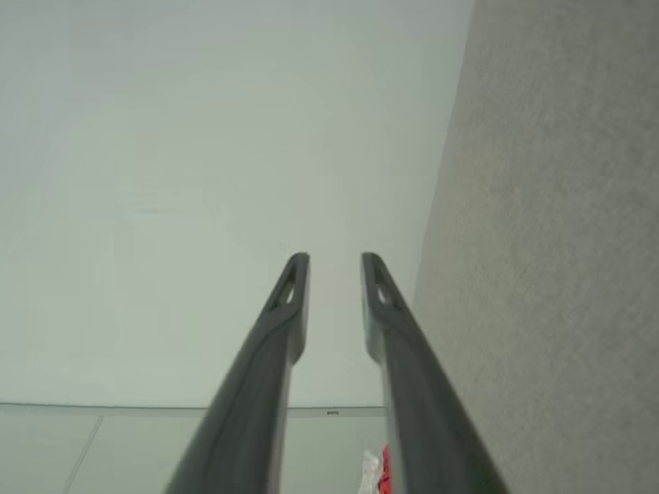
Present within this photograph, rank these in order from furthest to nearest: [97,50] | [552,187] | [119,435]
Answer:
[119,435] → [97,50] → [552,187]

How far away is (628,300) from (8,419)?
1217 mm

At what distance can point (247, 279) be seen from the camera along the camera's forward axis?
0.752m

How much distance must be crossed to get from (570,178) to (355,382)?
3.122 ft

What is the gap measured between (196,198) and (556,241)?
1.945ft

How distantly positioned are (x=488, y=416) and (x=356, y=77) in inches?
18.64

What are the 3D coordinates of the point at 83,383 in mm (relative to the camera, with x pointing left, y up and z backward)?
(685, -382, -914)

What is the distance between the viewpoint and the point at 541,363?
192mm

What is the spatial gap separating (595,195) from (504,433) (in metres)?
0.178

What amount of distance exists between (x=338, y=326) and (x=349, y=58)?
60.7cm

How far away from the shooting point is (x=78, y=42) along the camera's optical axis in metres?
0.474

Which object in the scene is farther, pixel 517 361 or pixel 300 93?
pixel 300 93

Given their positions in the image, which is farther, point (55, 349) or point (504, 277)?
point (55, 349)

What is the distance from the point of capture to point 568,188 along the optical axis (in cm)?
16.7

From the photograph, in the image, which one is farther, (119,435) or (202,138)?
(119,435)

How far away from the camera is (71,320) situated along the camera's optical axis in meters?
0.808

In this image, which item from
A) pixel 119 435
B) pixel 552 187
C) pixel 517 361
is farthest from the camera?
pixel 119 435

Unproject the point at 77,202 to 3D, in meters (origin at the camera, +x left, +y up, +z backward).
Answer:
(0.480, 0.086, -0.627)

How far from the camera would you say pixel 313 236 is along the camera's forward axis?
0.685 m

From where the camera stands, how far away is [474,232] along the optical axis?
27.2cm

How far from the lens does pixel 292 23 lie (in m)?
0.465

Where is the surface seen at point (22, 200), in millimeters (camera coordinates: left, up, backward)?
(584, 90, -619)

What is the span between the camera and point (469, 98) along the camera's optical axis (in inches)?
11.00
